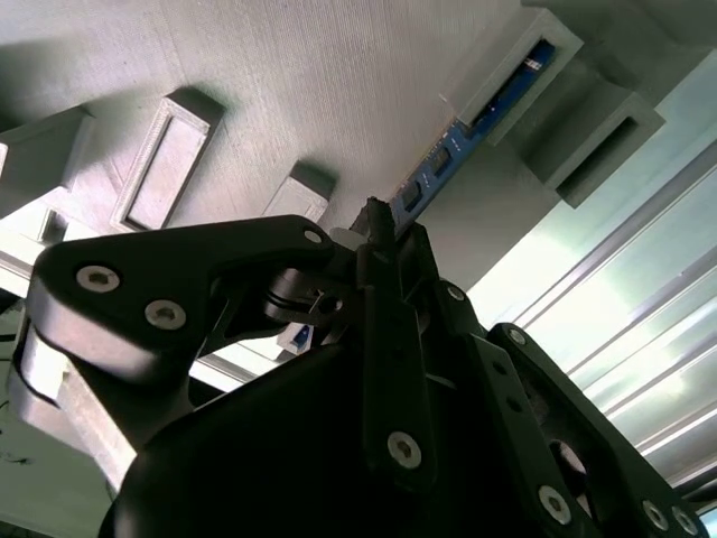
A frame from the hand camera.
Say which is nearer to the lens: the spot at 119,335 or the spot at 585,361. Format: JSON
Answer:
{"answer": "spot at 119,335"}
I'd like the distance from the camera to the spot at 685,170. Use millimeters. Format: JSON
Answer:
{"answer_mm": 165}
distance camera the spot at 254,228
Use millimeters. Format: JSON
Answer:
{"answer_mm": 108}
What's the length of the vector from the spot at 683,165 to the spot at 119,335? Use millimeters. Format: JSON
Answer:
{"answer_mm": 192}
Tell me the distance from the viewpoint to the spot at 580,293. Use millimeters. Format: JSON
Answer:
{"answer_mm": 196}
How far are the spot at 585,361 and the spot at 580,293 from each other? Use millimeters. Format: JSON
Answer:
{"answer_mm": 43}
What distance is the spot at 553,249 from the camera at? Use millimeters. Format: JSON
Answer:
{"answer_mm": 185}
